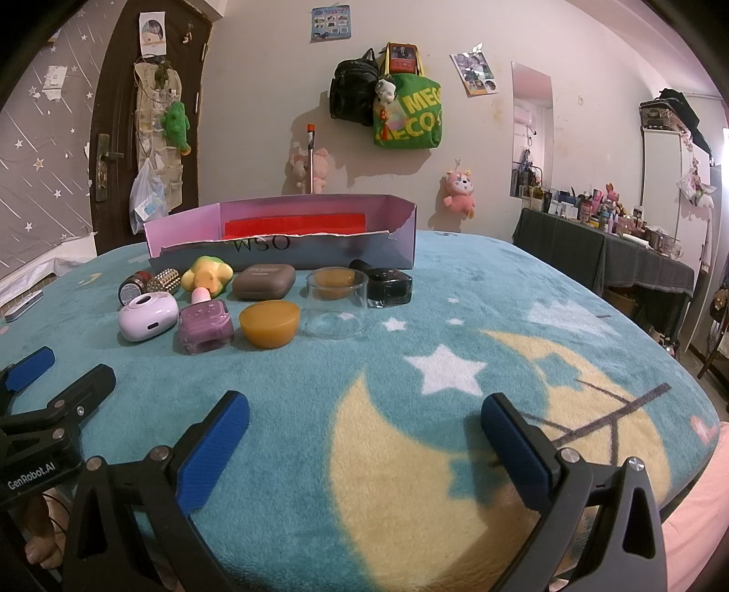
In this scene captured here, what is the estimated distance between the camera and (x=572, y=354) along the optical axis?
0.144 metres

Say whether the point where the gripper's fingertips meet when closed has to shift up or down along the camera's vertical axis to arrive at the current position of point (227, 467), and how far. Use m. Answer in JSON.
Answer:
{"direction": "down", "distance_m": 0.019}

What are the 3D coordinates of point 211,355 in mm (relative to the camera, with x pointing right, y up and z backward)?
(-90, -23, -145)

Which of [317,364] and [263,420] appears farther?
[317,364]

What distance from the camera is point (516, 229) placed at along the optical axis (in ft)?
4.526

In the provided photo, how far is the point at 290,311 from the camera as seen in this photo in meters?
0.161

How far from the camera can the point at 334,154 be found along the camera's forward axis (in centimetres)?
122.3

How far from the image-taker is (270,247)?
25.8 cm

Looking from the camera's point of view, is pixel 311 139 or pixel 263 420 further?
pixel 311 139

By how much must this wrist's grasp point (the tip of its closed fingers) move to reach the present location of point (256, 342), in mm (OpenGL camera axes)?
(-62, 22, -20)

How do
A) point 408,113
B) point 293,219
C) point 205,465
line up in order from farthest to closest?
point 408,113
point 293,219
point 205,465

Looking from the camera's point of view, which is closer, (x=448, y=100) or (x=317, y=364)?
(x=317, y=364)

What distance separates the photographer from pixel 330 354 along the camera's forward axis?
151 millimetres

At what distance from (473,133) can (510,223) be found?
21.94 inches

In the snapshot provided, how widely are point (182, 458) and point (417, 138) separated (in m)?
1.346

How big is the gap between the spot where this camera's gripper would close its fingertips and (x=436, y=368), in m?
0.039

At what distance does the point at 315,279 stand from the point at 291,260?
0.239ft

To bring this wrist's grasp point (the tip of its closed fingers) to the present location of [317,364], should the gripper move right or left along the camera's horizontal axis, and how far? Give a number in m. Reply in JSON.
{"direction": "left", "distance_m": 0.026}

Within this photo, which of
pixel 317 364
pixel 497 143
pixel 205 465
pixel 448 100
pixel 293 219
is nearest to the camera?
pixel 205 465

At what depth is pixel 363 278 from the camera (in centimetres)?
20.7

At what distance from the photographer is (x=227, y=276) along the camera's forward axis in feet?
0.716

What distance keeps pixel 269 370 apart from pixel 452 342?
0.105 meters

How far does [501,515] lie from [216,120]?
1740mm

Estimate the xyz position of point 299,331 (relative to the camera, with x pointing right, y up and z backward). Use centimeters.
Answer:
(-4.2, -1.0, -17.3)

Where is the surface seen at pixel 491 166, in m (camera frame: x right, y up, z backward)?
(0.681, 0.806, -1.241)

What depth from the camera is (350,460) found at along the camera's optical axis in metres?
0.091
